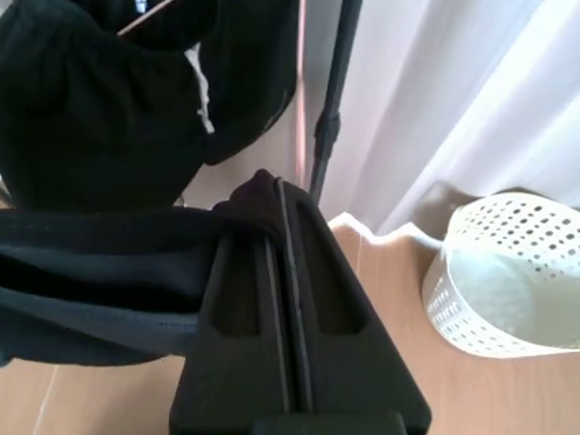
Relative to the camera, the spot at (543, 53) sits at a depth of 76 cm.
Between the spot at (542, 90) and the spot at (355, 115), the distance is 33 cm.
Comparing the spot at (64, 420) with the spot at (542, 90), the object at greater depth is the spot at (64, 420).
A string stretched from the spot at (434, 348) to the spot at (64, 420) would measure 107 cm.
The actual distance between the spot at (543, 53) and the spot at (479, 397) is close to 93 cm.
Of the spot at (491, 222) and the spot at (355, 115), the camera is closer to the spot at (355, 115).
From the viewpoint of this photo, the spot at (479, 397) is 128 cm away.
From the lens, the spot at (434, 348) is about 133 cm away.
